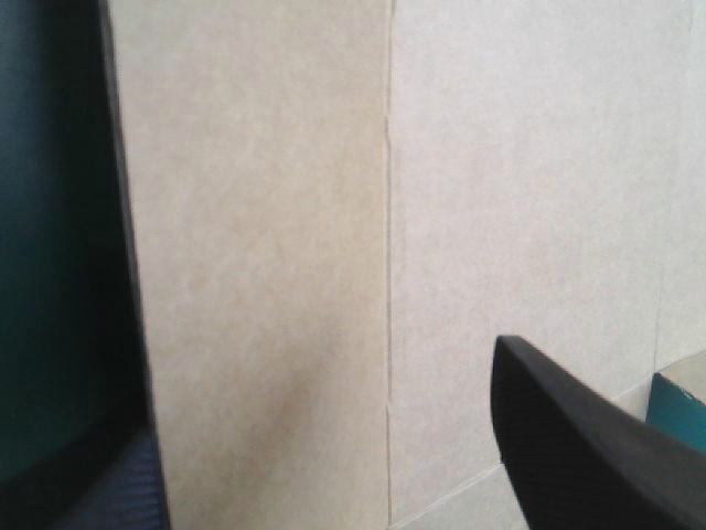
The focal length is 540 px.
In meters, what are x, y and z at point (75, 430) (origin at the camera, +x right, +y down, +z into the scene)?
(-0.067, 0.047, 0.136)

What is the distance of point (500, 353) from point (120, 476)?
0.238ft

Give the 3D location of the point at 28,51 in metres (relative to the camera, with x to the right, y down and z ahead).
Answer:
(-0.067, -0.039, 0.115)

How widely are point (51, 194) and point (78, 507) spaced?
0.259ft

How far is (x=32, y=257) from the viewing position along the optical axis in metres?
0.123

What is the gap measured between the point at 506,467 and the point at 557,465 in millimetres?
27

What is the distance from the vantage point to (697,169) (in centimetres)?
28.0

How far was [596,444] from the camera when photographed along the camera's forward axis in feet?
0.248

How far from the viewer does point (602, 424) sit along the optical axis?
0.266 feet

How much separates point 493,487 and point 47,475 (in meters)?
0.207

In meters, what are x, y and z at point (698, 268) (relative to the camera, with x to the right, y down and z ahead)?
(0.192, 0.017, 0.302)

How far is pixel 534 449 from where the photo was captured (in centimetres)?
9.6

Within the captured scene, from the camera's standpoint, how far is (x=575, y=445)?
0.264 feet

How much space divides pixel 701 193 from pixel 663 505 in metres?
0.276

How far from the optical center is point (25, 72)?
0.378 ft

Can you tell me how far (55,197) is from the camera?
12.3 cm

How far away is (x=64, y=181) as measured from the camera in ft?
0.403
